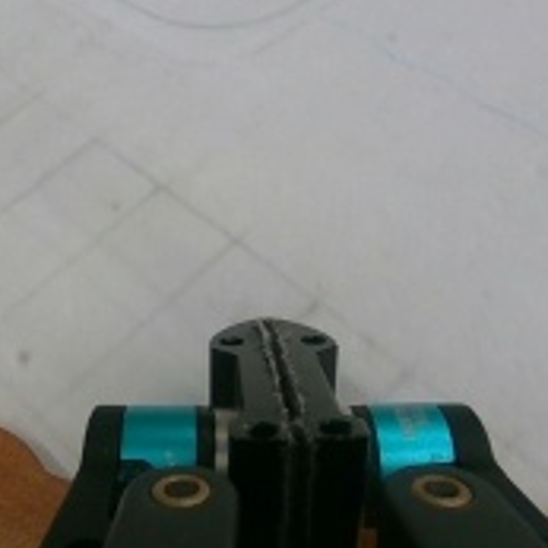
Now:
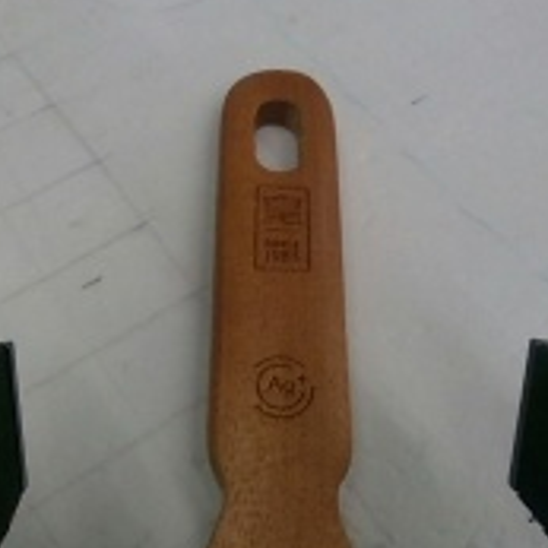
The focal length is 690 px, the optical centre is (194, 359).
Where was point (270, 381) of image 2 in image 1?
moved
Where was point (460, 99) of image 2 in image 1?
out of view
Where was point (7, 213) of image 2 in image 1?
[154, 324]
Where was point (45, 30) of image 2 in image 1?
[123, 105]
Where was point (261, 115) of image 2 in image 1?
moved
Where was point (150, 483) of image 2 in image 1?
out of view
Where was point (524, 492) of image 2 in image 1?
on the gripper
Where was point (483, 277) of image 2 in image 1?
out of view
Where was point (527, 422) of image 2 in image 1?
on the gripper
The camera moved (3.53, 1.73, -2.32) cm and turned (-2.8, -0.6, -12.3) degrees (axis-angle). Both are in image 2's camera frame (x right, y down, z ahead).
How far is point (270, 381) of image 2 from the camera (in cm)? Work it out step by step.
Match in image 1: it moved, so can't triangulate
Depth ≈ 12.0 cm
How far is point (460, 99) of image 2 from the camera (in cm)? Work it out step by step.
Match in image 1: out of view, so can't triangulate
Depth ≈ 15.8 cm
